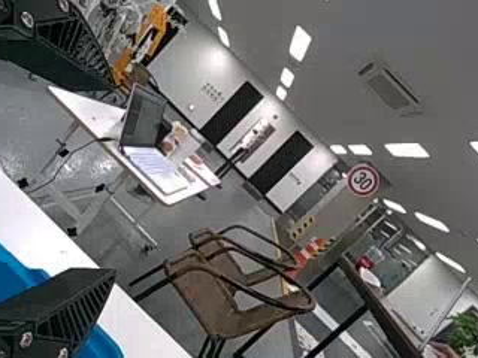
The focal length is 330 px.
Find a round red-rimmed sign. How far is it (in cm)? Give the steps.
Pixel: (363, 176)
Opposite edges: (363, 164), (363, 196)
Apparent span = 196 − 164 = 32 px
Real span ≈ 46.0 cm
Distance = focal length × real span / apparent span = 330 × 46.0 / 32 = 474.4 cm
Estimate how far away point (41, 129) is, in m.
2.507
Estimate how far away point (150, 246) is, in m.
2.283
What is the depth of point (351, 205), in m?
7.868
